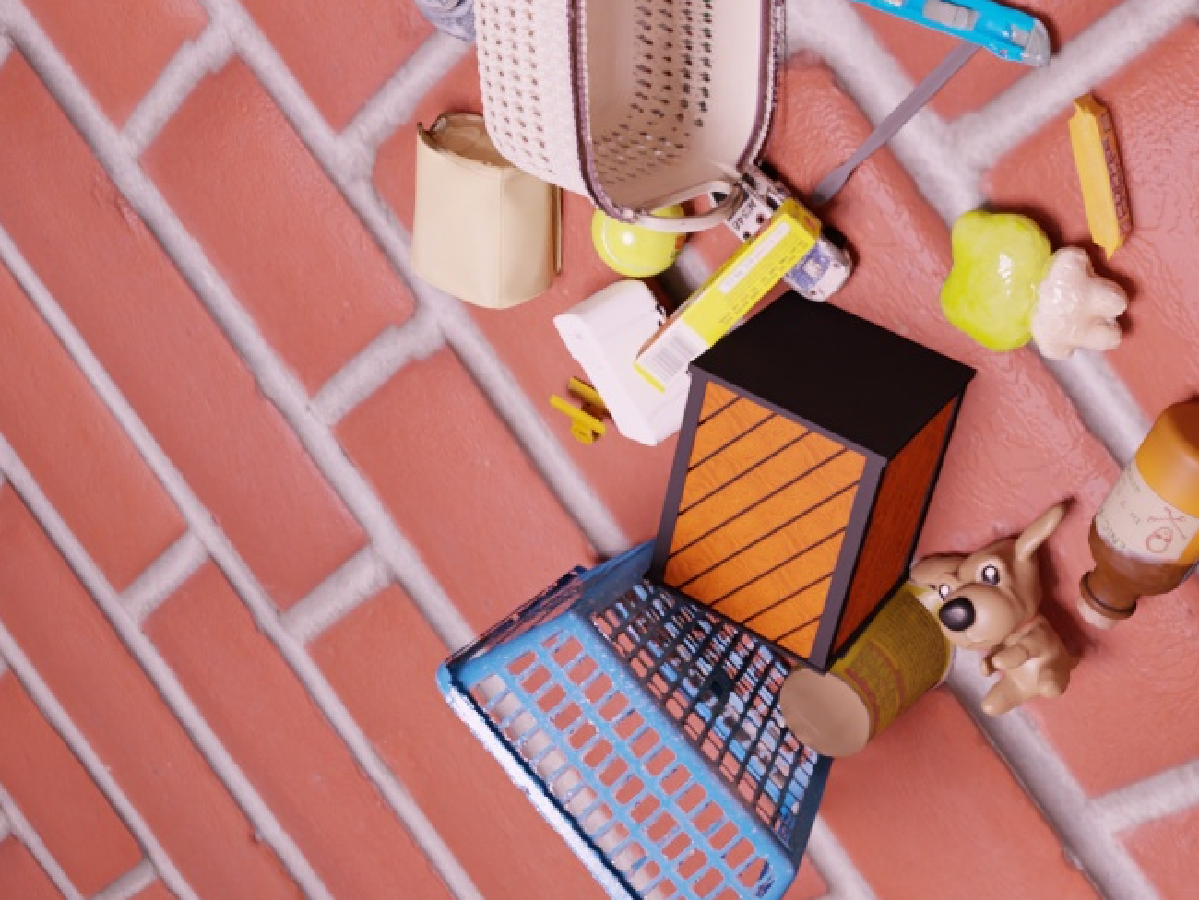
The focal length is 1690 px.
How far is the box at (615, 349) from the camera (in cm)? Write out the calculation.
Opposite edges: (593, 293), (676, 431)
Real size across the view ≈ 11.3 cm
Apparent size = √((676 − 593)² + (431 − 293)²) = 161 px
Depth = focal length × real size ÷ apparent size = 1690 × 11.3 ÷ 161 = 118.6 cm
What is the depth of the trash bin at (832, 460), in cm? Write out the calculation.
Opposite edges: (851, 313), (746, 630)
Real size across the view ≈ 22.0 cm
Apparent size = √((851 − 746)² + (630 − 313)²) = 334 px
Depth = focal length × real size ÷ apparent size = 1690 × 22.0 ÷ 334 = 111.3 cm
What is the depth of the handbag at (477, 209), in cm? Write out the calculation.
Opposite edges: (479, 115), (479, 307)
Real size across the view ≈ 13.9 cm
Apparent size = 307 − 115 = 192 px
Depth = focal length × real size ÷ apparent size = 1690 × 13.9 ÷ 192 = 122.3 cm
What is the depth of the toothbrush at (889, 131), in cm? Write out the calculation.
Opposite edges: (973, 44), (810, 206)
Real size across the view ≈ 14.5 cm
Apparent size = √((973 − 810)² + (206 − 44)²) = 230 px
Depth = focal length × real size ÷ apparent size = 1690 × 14.5 ÷ 230 = 106.5 cm
